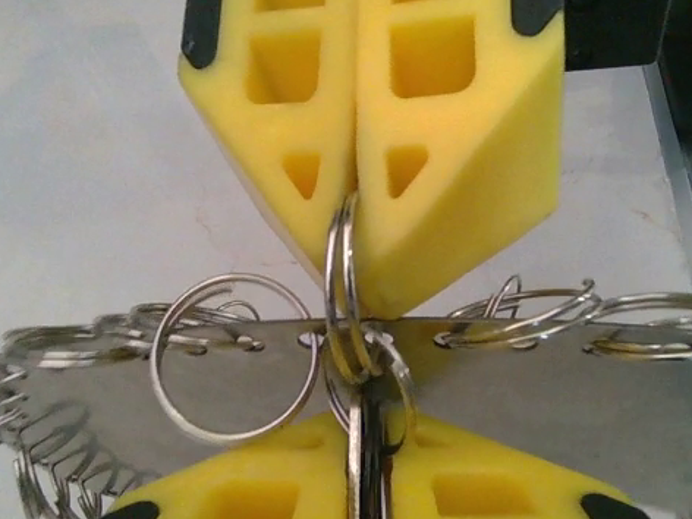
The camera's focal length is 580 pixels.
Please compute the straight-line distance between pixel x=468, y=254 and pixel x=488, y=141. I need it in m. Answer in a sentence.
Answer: They're about 0.018 metres apart.
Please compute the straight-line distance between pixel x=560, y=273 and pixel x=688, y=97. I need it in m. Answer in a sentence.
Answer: They're about 0.136 metres apart.
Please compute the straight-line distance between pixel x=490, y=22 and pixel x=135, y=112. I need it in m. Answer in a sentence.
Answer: They're about 0.422 metres apart.
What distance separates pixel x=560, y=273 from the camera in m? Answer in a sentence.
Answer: That's 0.275 metres.
